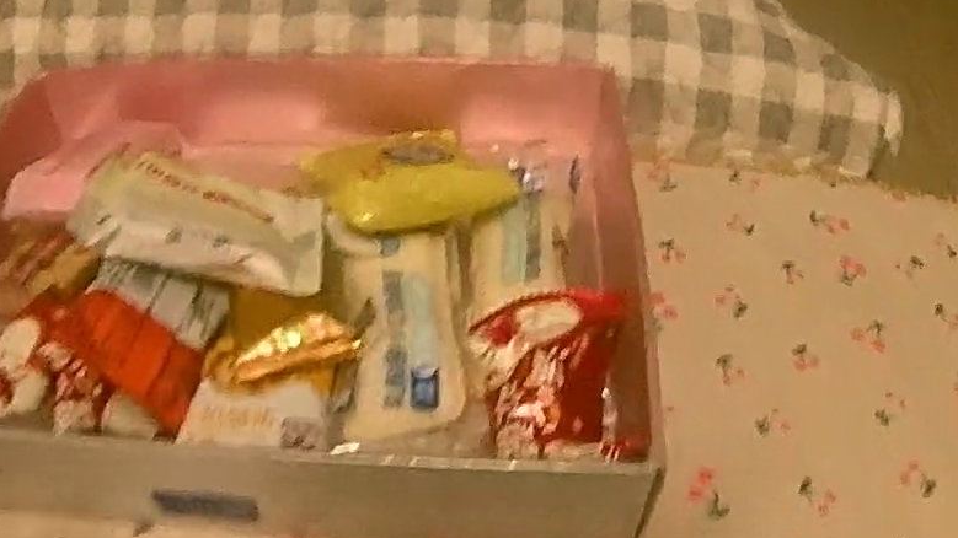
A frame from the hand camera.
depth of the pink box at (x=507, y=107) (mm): 373
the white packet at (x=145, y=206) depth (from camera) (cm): 29.6
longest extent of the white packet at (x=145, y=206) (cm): 8.7
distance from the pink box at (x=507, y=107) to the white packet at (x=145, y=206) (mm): 160
